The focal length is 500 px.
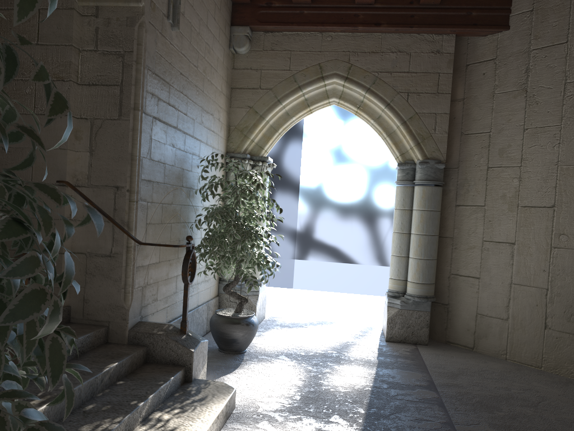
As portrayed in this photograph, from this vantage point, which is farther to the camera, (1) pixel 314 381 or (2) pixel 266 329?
(2) pixel 266 329

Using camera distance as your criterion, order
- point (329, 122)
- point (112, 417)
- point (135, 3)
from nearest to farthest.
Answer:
point (112, 417), point (135, 3), point (329, 122)

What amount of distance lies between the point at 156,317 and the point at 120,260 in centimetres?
62

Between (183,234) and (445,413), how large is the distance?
88.5 inches

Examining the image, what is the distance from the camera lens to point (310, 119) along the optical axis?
6.71 metres

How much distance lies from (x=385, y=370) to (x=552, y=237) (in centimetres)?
178

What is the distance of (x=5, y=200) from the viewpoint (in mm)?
759

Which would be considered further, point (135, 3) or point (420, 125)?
point (420, 125)

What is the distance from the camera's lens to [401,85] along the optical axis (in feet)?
15.5

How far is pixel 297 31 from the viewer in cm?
482

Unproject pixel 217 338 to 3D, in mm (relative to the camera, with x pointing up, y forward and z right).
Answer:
(-800, 3999, -562)

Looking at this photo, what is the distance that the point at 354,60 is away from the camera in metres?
4.77

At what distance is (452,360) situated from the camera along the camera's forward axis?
429cm

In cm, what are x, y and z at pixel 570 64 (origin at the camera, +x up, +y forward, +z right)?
(141, 403, 230)

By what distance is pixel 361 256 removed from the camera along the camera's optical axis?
6680 millimetres

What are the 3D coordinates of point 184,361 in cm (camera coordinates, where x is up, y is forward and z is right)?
(-74, 297, -61)

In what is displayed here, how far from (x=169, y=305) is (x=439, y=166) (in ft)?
9.11

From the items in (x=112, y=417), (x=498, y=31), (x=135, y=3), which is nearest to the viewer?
(x=112, y=417)

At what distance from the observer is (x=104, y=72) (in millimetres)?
2970

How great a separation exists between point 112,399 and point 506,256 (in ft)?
11.5

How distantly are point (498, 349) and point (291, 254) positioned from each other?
3.08 meters

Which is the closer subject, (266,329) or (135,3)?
(135,3)

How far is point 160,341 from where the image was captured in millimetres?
2988
